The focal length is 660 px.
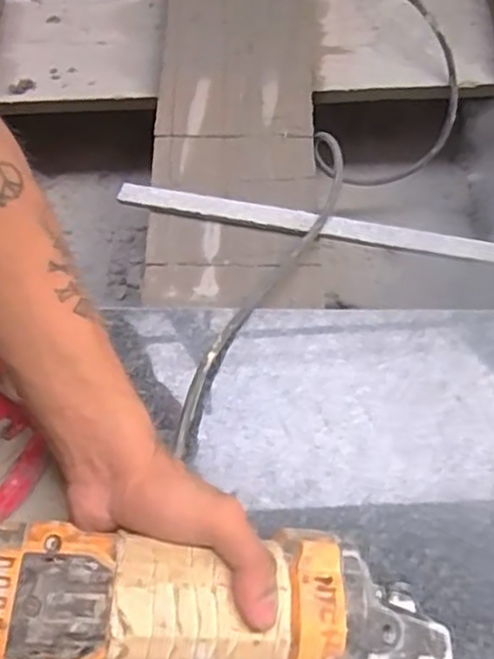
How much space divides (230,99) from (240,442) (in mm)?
308

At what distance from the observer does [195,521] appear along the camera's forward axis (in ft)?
1.159

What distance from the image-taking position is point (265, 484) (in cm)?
46.9

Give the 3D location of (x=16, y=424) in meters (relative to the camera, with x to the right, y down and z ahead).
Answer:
(-0.145, 0.056, 0.434)

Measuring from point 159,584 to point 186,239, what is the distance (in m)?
0.282

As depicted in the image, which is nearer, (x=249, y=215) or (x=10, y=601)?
(x=10, y=601)

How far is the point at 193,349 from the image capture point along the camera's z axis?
0.497 m

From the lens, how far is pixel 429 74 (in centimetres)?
60.1

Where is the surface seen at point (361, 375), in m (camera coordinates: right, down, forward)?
(0.081, 0.029, 0.485)

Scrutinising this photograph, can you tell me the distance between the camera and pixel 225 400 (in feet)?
1.590

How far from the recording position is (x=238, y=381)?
489 mm

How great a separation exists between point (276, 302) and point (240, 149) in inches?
5.91

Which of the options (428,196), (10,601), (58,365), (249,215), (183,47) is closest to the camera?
(10,601)

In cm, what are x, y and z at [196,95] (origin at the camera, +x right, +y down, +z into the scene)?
(-4.8, -22.0, 59.0)

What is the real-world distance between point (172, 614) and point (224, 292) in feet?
0.807

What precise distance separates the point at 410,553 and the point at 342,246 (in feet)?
1.078

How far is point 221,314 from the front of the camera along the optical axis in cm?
50.5

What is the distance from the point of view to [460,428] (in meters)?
0.472

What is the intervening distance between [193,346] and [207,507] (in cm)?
16.2

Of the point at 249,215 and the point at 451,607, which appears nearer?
the point at 451,607

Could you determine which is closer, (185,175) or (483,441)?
(483,441)

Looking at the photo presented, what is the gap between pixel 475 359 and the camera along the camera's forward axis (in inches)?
18.98

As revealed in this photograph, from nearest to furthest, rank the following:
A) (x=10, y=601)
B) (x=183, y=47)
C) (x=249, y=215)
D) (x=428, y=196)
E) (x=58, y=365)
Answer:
(x=10, y=601)
(x=58, y=365)
(x=249, y=215)
(x=183, y=47)
(x=428, y=196)
